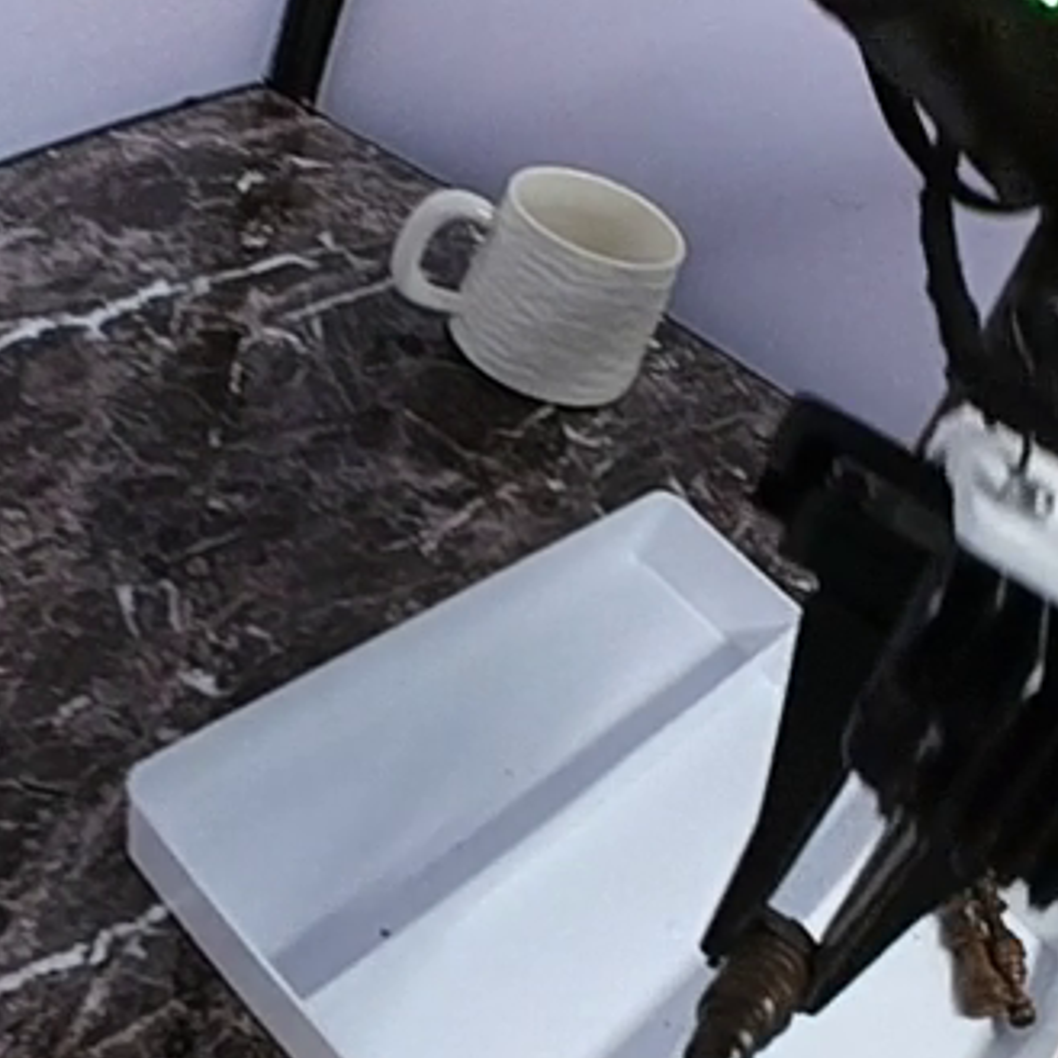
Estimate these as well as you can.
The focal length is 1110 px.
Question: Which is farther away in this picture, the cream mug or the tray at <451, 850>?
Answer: cream mug

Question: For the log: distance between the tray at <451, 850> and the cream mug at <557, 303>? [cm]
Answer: 26.7

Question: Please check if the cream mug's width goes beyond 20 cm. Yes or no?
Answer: no

